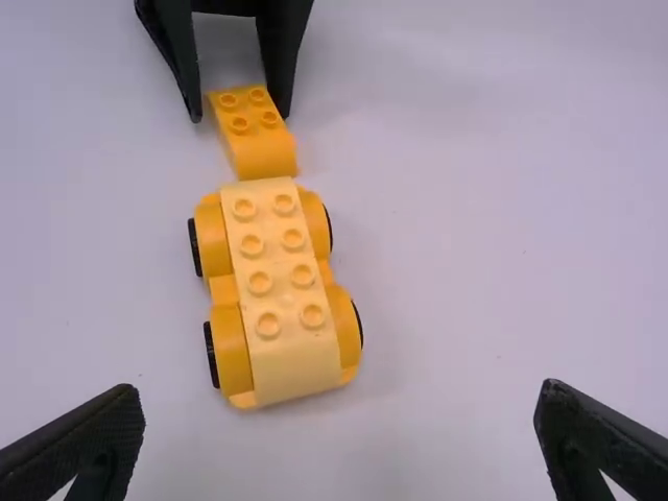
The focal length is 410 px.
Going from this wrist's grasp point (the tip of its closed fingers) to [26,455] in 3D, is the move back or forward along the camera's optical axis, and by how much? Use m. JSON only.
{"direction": "back", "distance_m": 0.032}

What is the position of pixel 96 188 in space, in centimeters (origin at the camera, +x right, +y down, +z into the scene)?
(-11.7, -3.3, 19.8)

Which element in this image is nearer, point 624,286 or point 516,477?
point 516,477

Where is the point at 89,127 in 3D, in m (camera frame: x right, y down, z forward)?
(-0.129, -0.067, 0.213)

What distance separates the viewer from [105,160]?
0.206 metres

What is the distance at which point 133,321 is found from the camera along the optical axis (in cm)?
17.5

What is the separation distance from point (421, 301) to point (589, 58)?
0.901ft

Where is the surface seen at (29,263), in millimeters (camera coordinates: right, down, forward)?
(-134, 4, 177)

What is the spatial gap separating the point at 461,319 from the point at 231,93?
0.165 meters

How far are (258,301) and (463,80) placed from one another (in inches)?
9.01

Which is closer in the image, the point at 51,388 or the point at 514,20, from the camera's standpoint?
the point at 51,388

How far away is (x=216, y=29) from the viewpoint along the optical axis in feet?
0.861

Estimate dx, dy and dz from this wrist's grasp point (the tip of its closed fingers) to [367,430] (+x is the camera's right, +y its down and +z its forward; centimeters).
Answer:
(1.3, 4.0, 7.9)

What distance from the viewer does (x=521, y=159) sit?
0.864ft

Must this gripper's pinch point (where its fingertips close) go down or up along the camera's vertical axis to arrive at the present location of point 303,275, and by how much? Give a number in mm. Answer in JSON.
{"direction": "up", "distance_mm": 27}

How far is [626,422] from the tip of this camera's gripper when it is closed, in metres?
0.056

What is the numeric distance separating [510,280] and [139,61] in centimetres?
24.7

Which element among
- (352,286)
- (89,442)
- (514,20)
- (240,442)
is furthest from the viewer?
(514,20)

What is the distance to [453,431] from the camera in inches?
7.10

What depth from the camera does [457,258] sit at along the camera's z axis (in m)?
0.221

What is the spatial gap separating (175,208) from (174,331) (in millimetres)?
63

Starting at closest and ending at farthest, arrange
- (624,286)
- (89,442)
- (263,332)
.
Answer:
(89,442) → (263,332) → (624,286)

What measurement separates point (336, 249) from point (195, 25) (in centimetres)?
17.8

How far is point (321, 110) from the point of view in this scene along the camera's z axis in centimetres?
24.9

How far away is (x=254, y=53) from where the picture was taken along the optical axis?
25.9 cm

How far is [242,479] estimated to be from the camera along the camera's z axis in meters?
0.157

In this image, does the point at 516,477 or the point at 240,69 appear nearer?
the point at 516,477
